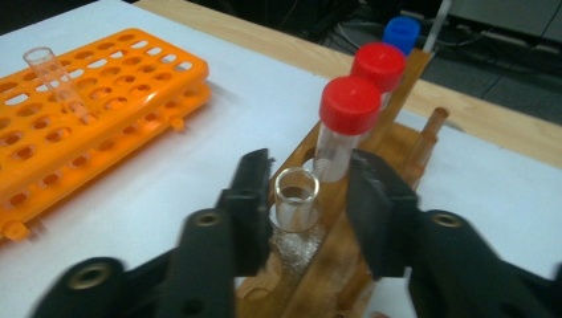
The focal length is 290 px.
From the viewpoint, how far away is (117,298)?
0.175ft

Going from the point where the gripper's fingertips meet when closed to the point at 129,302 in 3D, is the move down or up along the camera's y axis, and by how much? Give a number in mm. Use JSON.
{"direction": "down", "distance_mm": 24}

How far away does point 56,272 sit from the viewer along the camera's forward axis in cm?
18.8

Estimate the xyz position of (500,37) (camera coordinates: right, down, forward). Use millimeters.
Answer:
(1261, -693, 1640)

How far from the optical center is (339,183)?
0.13 metres

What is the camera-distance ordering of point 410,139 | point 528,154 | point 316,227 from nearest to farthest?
point 316,227, point 410,139, point 528,154

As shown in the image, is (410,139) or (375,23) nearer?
(410,139)

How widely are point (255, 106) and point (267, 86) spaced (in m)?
0.04

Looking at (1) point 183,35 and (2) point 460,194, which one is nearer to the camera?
(2) point 460,194

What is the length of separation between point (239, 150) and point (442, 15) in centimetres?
148.4

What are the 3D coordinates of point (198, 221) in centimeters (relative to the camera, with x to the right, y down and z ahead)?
(-2.0, 1.5, 6.9)

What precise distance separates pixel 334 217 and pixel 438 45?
1.85 meters

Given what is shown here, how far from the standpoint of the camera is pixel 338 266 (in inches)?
6.97

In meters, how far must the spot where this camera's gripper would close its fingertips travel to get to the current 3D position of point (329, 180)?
0.02

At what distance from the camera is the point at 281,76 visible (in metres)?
0.34

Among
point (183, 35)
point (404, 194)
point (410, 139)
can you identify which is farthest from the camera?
point (183, 35)

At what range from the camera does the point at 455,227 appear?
65 mm

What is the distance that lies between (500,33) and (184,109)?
2021mm

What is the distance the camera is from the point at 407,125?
0.930 ft

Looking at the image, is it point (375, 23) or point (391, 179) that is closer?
point (391, 179)

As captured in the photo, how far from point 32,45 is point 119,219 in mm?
327

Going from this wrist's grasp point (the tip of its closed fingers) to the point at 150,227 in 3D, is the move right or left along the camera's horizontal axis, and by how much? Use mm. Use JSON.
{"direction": "left", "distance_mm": 104}

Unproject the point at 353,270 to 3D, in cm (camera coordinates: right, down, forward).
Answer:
(4.4, 6.9, 17.5)

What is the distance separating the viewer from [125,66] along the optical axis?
26.0 cm

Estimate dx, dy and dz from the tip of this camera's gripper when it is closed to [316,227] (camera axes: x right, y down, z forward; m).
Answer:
(0.006, 0.021, 0.005)

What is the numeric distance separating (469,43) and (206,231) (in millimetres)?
2018

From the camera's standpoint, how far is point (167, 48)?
28.1cm
